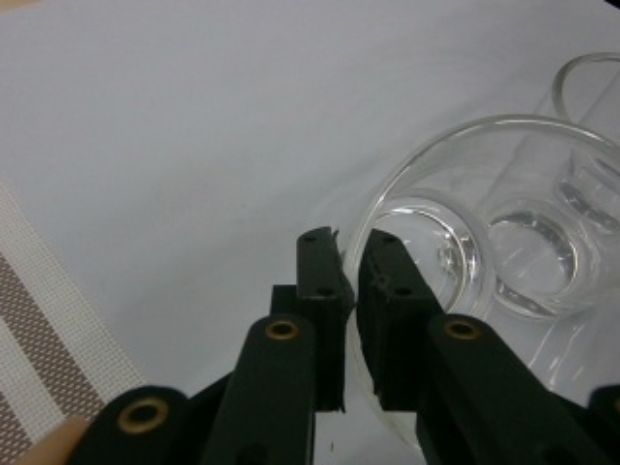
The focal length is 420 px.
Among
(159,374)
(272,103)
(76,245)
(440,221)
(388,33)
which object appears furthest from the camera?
(388,33)

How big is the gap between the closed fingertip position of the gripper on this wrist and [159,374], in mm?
87

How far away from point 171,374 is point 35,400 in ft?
0.146

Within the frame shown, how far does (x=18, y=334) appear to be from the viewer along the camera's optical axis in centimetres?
15.2

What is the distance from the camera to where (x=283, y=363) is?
0.065 m

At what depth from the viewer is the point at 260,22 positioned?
27.3cm

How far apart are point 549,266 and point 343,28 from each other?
197 mm

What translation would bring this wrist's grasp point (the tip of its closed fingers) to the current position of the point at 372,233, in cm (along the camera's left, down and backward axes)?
(-0.8, -0.7, -0.4)

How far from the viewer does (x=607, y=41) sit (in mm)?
320

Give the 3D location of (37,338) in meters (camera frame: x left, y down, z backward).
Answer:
(0.100, 0.039, -0.153)

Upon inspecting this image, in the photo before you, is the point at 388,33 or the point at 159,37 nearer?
the point at 159,37

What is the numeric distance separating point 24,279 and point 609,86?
0.782ft

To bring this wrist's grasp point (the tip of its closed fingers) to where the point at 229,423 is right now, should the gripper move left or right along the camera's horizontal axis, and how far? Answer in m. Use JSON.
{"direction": "left", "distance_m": 0.020}

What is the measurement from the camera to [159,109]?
0.723 ft

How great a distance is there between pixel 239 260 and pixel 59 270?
71 mm

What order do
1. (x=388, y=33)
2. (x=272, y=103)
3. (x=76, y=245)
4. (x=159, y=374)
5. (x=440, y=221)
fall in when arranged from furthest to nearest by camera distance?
1. (x=388, y=33)
2. (x=272, y=103)
3. (x=440, y=221)
4. (x=76, y=245)
5. (x=159, y=374)

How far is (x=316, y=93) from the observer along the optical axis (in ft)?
0.798

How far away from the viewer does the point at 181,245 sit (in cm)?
18.0

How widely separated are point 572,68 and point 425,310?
0.109 meters

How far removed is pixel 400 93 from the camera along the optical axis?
0.253 meters

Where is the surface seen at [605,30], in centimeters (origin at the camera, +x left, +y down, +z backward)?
(-23.4, -16.1, -33.0)

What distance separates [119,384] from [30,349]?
3.5 cm

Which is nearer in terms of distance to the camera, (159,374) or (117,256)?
(159,374)

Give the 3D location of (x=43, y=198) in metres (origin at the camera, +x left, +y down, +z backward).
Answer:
(0.117, -0.015, -0.183)

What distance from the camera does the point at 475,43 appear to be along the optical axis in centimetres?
29.4

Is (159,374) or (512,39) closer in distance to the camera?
(159,374)

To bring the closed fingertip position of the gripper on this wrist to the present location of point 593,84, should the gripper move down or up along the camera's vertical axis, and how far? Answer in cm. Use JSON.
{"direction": "up", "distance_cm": 6.4}
